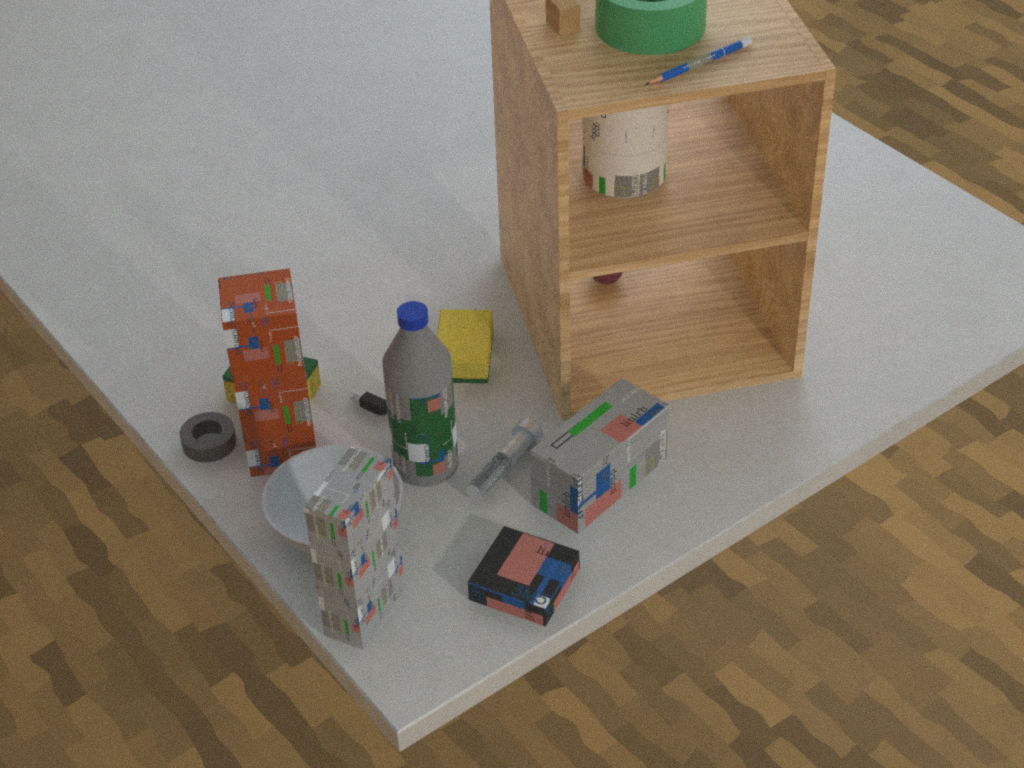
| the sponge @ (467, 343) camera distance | 6.1 ft |
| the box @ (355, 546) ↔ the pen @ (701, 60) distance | 1.8 ft |
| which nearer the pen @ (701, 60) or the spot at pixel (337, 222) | The pen @ (701, 60) |
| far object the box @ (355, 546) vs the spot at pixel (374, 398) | The spot at pixel (374, 398) |
